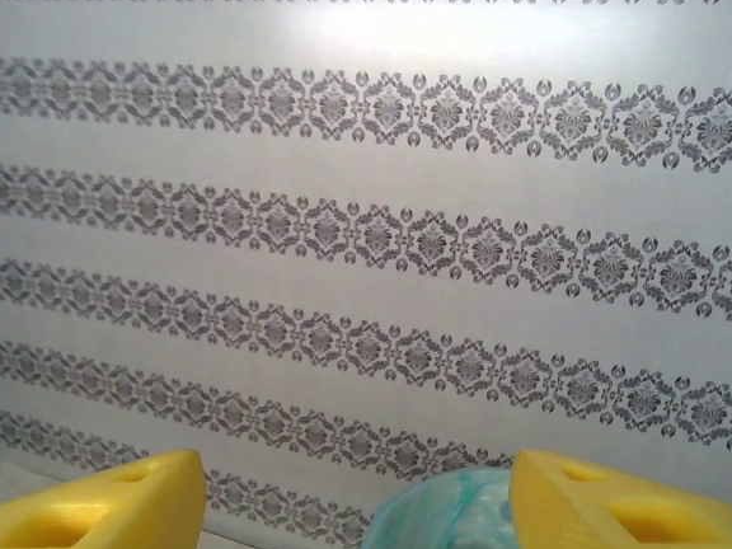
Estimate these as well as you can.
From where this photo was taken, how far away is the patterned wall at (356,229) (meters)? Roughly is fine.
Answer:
Roughly 0.56 m.
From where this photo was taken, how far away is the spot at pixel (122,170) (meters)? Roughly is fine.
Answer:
Roughly 0.62 m.
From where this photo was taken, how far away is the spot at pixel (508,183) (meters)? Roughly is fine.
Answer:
Roughly 0.50 m.
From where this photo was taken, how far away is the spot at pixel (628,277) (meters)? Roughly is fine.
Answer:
Roughly 0.49 m.
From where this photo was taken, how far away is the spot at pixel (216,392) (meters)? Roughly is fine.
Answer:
Roughly 0.67 m.
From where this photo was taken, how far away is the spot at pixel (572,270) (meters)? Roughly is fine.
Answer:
Roughly 0.51 m.
